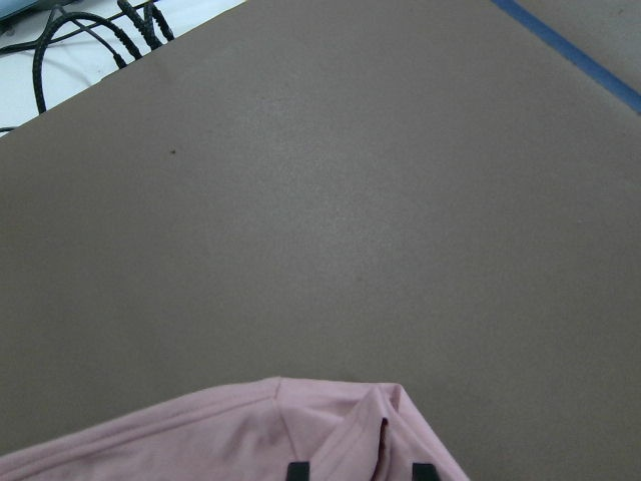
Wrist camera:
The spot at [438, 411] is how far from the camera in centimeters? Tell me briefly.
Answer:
About 18.8 cm from the camera.
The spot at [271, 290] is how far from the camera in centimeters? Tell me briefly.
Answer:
About 21.8 cm from the camera.
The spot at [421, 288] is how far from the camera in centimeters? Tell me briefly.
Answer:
About 21.2 cm from the camera.
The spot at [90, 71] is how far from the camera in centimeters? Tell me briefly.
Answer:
About 42.8 cm from the camera.
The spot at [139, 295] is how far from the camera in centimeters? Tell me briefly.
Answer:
About 22.5 cm from the camera.
